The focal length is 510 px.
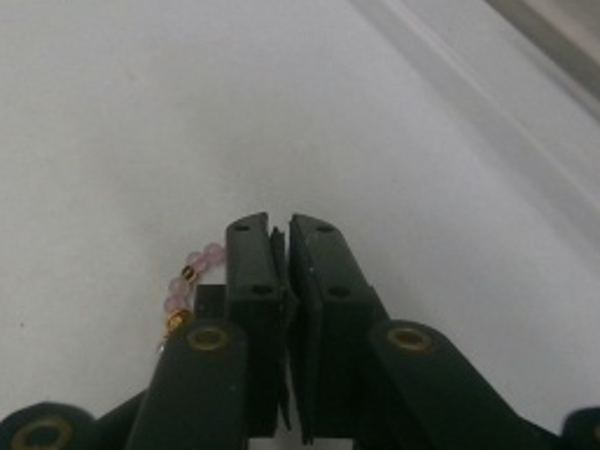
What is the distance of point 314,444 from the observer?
0.092 metres

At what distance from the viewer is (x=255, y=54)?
0.143 meters

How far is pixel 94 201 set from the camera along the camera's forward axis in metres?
0.114

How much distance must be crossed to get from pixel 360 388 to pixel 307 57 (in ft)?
0.335

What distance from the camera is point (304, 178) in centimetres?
12.7

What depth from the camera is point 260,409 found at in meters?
0.076

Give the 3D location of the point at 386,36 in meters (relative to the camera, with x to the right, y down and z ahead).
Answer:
(0.025, -0.056, 0.155)

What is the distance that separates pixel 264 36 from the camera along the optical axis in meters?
0.147

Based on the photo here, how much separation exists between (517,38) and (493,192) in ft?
0.190

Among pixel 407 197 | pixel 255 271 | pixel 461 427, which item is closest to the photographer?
pixel 461 427

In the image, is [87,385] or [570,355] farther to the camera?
[570,355]

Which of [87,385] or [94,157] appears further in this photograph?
[94,157]

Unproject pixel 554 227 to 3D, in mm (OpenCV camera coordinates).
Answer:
(61, 1, 134)

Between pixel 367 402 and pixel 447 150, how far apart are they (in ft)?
0.281

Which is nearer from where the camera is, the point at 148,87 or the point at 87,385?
the point at 87,385

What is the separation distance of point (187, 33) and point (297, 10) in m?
0.034

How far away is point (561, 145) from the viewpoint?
5.76 inches

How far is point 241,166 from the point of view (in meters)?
0.126

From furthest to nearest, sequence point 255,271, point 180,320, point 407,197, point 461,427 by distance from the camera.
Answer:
point 407,197, point 180,320, point 255,271, point 461,427

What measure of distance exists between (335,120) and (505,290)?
0.059 metres

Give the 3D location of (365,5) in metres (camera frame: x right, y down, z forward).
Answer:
(0.019, -0.067, 0.160)

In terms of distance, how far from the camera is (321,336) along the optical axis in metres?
0.072
